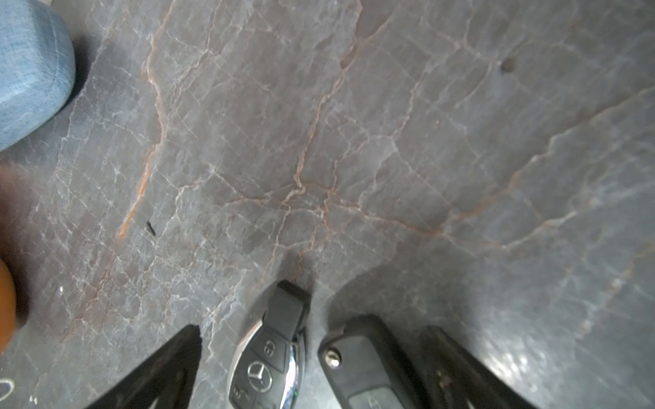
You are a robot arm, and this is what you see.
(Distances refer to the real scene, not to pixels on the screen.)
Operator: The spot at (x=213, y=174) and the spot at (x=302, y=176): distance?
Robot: About 0.052 meters apart.
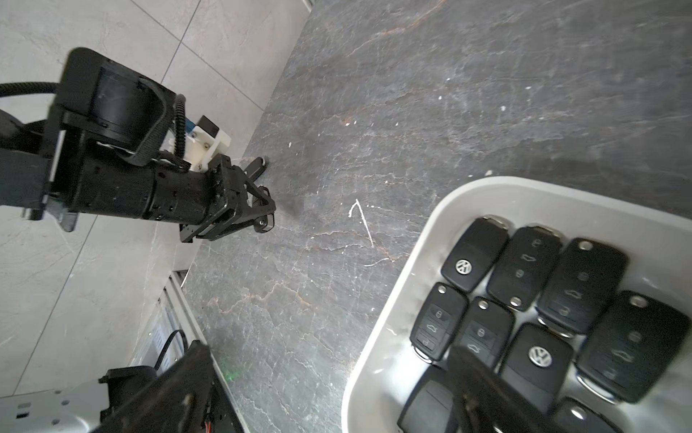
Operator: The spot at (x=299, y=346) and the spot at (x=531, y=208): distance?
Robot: About 0.296 meters apart.
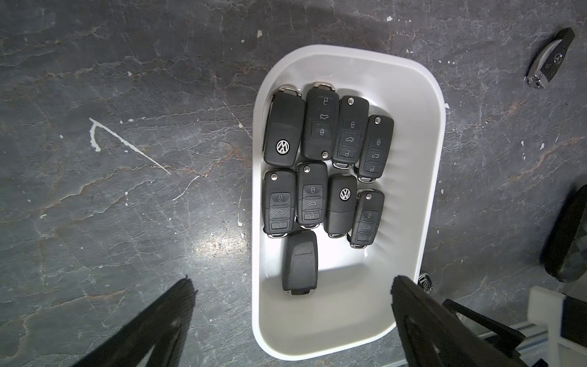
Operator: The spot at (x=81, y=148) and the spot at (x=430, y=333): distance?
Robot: About 0.251 meters apart.
